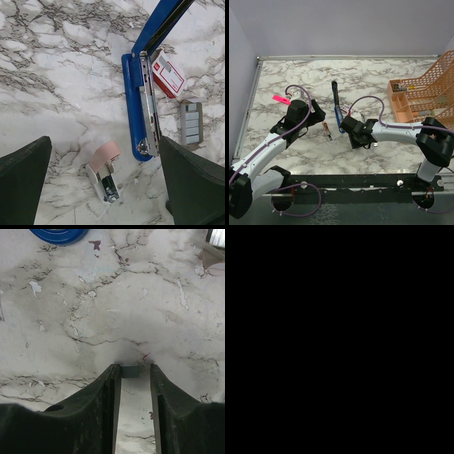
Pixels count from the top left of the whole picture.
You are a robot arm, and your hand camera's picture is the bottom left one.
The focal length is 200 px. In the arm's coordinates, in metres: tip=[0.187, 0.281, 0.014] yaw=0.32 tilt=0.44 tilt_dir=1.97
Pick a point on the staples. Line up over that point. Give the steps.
Staples: pixel (130, 371)
Spot straight below the gripper: (135, 368)
Gap right in the image ≈ -0.004 m
Gap up in the image ≈ -0.003 m
Image right, in the arm's axes = (cos(yaw), sin(yaw)) = (cos(0.32), sin(0.32)) = (0.949, 0.315)
Image up, in the arm's axes = (-sin(yaw), cos(yaw)) = (-0.315, 0.949)
Move = gap right * image right + gap up * image up = -0.004 * (0.949, 0.315) + (-0.003) * (-0.315, 0.949) = (-0.003, -0.004) m
Target = tip + move = (0.187, 0.281) + (-0.003, -0.004) = (0.184, 0.277) m
Distance to move = sqrt((-0.003)^2 + (-0.004)^2) = 0.005 m
Lined up already (within 0.02 m)? 0.005 < 0.02, so yes
